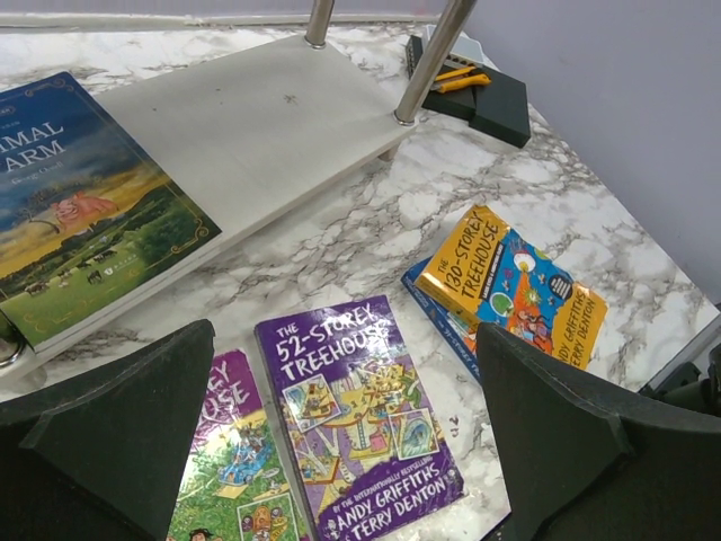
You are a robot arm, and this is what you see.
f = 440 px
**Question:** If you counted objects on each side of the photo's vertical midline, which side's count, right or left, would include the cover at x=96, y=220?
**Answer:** left

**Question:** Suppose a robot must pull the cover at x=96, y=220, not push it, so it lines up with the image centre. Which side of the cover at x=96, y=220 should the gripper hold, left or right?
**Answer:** right

